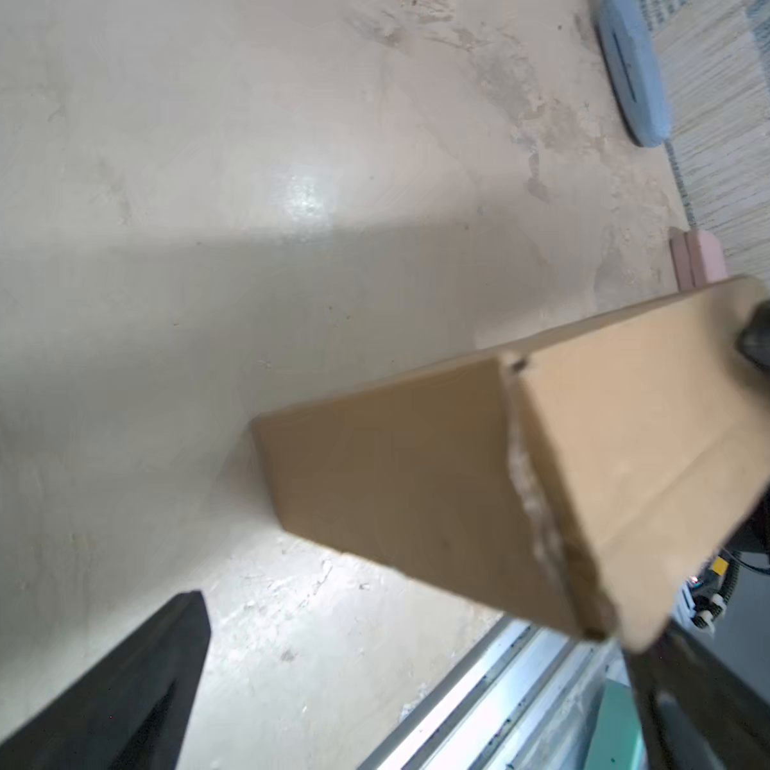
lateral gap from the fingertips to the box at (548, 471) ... Right: 2.5 cm
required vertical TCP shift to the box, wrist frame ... Up: 3.9 cm
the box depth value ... 7.5 cm
